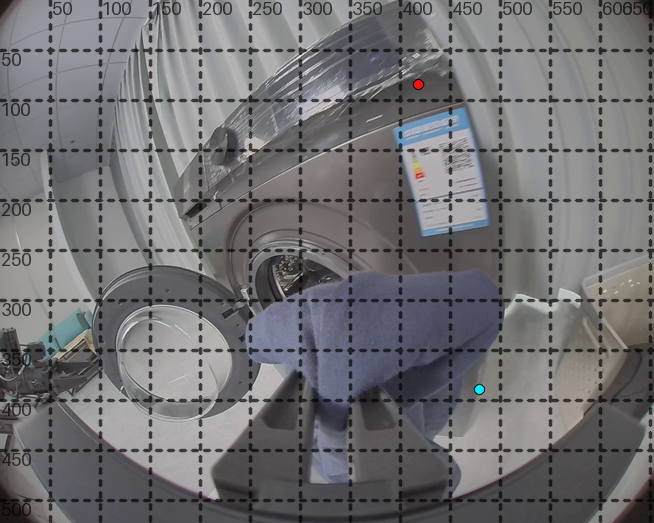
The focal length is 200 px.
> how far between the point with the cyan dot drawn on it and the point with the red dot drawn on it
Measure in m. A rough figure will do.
0.43
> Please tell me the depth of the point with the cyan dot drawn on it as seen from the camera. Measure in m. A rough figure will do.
0.25
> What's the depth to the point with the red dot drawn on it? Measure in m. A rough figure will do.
0.12
